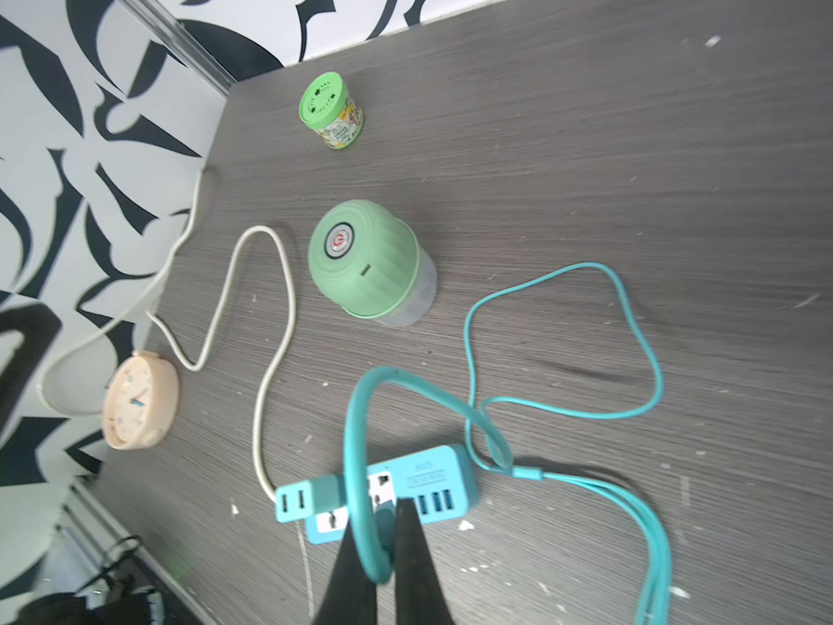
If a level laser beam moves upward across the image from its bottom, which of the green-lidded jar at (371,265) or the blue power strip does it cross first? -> the blue power strip
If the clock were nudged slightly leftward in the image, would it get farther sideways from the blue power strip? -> yes
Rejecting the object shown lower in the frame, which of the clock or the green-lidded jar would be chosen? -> the green-lidded jar
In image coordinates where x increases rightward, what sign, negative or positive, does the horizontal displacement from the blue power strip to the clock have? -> negative
